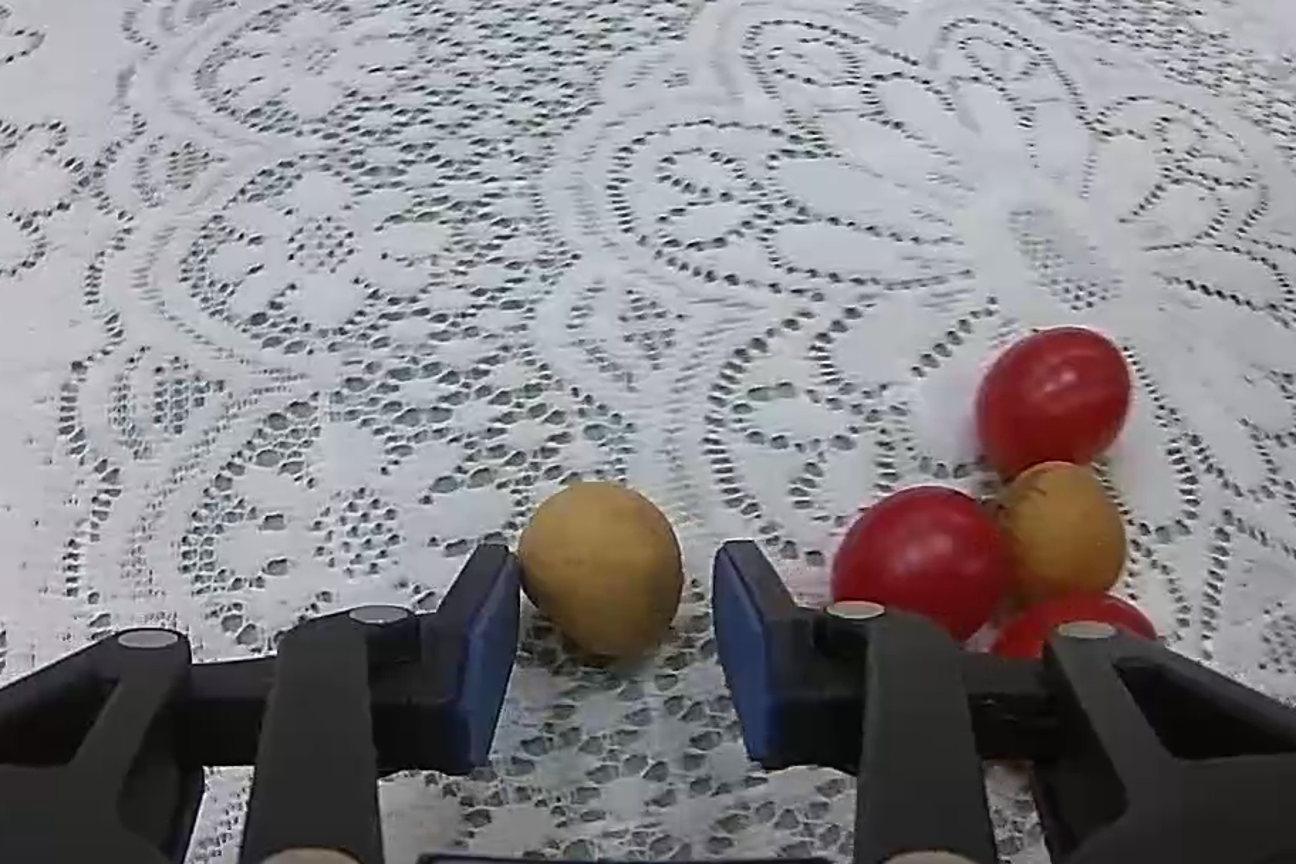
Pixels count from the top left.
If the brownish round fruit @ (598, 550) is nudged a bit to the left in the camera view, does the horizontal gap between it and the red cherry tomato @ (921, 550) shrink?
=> No
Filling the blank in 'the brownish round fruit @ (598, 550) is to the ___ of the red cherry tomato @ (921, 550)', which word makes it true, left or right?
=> Left
